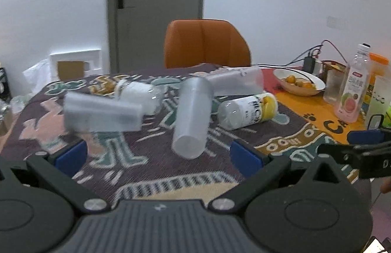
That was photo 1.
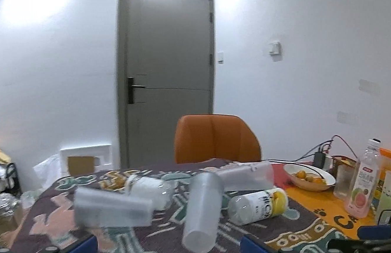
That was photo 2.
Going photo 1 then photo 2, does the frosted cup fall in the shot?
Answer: Yes
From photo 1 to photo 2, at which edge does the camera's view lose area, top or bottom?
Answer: Bottom
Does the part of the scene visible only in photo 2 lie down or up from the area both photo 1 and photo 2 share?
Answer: Up
